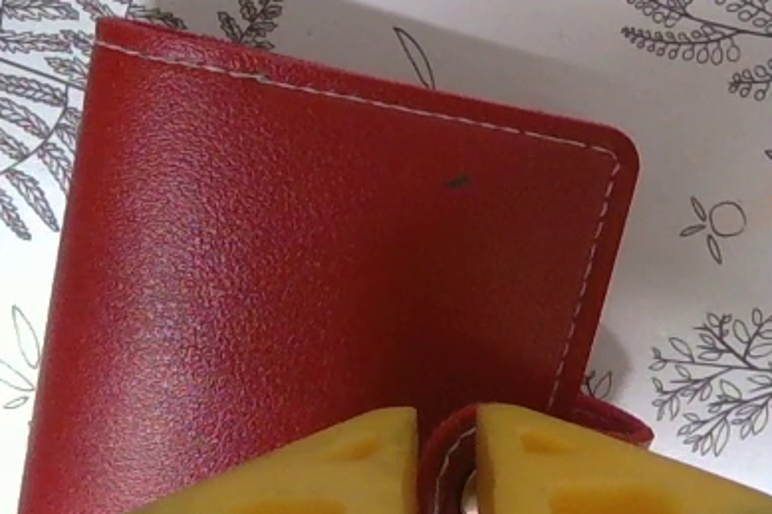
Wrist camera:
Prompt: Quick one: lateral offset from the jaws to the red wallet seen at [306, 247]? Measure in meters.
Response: Left 0.018 meters

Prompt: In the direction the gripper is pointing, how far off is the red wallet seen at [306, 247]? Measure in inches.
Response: Approx. 0.6 inches

